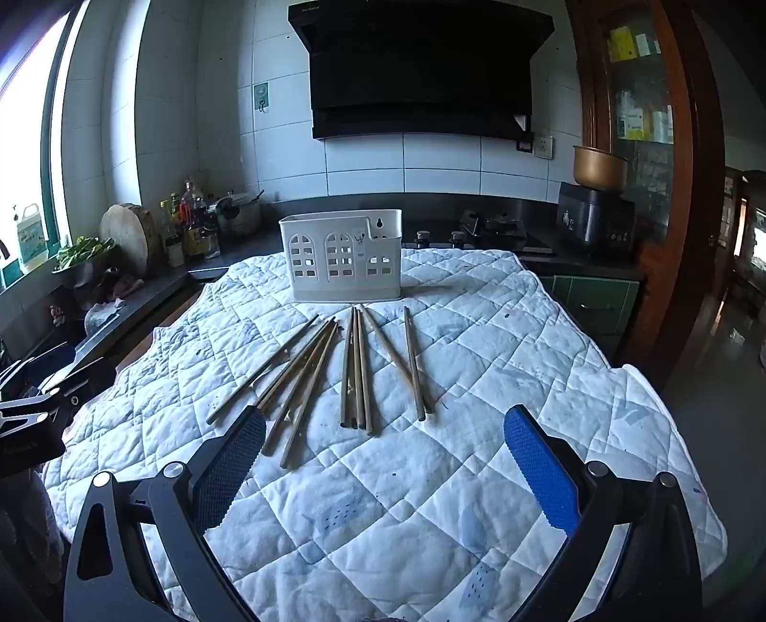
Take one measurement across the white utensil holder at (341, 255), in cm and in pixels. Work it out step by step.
Real span ≈ 18.6 cm
Opposite edges: (286, 259), (400, 255)
Span in pixels = √((400 - 286)² + (259 - 255)²) = 114 px
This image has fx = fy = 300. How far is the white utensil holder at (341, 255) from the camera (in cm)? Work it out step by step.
Depth = focal length · real span / span in pixels = 300 · 18.6 / 114 = 48.9 cm
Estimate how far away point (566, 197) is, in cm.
84.2
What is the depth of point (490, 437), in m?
0.244
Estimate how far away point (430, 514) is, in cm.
18.5
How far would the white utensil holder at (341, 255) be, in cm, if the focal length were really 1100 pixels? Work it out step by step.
Depth = focal length · real span / span in pixels = 1100 · 18.6 / 114 = 179.5 cm
